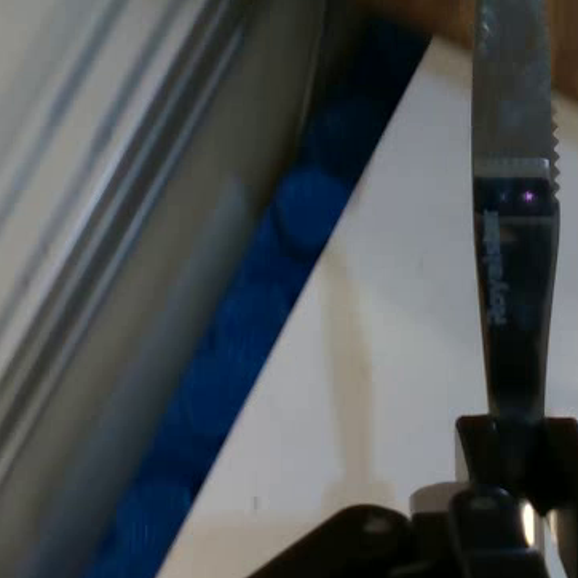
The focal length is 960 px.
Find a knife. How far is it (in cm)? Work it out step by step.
Position in the image: (514, 160)
Endpoints: (472, 173), (557, 171)
Span in pixels = sqrt((557 - 472)^2 + (173 - 171)^2) = 85 px
Real span: about 1.4 cm
Depth = focal length * real span / span in pixels = 960 * 1.4 / 85 = 15.8 cm
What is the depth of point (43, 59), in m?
0.548
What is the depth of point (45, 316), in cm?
59.7
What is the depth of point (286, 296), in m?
0.705
